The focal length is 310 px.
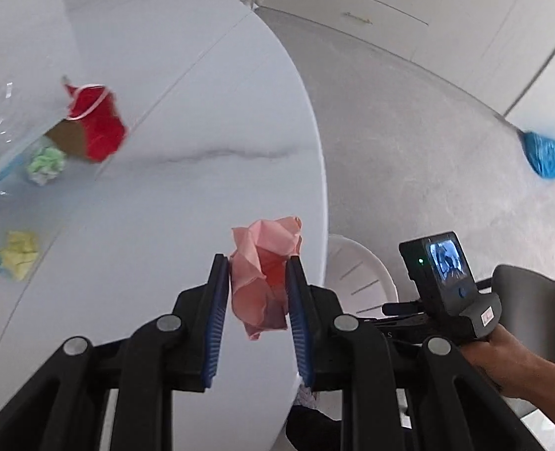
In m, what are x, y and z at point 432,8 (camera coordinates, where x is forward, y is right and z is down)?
(1.235, 0.912, -1.178)

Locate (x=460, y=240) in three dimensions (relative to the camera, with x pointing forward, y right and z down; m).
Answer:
(1.198, 0.821, 0.087)

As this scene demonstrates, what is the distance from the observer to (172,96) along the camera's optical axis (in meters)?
0.308

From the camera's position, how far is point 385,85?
1.512 m

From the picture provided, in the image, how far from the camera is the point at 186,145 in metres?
0.286

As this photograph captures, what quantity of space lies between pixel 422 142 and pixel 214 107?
1378 millimetres

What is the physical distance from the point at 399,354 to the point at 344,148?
128.5cm

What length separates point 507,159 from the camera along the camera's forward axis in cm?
150.0

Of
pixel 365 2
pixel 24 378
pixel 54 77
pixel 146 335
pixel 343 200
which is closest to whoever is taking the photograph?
pixel 146 335

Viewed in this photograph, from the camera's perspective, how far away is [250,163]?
0.947 feet

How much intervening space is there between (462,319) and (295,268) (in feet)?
0.667

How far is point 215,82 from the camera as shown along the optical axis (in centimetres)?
32.6

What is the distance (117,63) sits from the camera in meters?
0.319

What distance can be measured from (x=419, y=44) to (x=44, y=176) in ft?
6.449

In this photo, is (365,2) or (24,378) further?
(365,2)

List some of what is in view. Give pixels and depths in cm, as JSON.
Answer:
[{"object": "white counter", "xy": [182, 109], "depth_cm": 30.2}, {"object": "crumpled pink paper", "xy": [266, 268], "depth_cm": 11.3}]

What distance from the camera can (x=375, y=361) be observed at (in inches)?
2.63

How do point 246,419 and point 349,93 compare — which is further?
point 349,93
